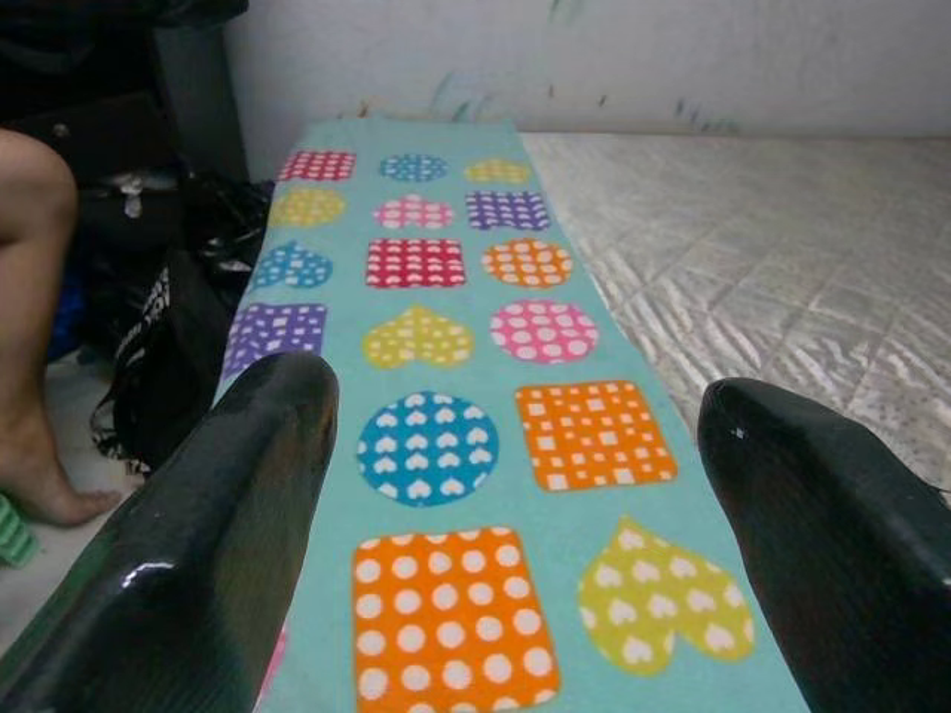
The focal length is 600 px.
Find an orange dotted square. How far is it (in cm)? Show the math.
Location: (450, 630)
Edges: (353, 628), (543, 616)
Size in pixels = sqrt((543 - 353)**2 + (628 - 616)**2) = 190 px
Actual size ~ 13.9 cm
Distance = focal length * actual size / size in pixels = 600 * 13.9 / 190 = 43.9 cm
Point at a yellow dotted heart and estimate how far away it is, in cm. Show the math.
Location: (424, 334)
Edges: (364, 338), (471, 335)
Size in pixels = sqrt((471 - 364)**2 + (338 - 335)**2) = 107 px
Actual size ~ 12.5 cm
Distance = focal length * actual size / size in pixels = 600 * 12.5 / 107 = 70.1 cm
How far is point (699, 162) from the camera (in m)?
1.25
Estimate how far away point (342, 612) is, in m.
0.44
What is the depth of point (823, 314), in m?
0.81
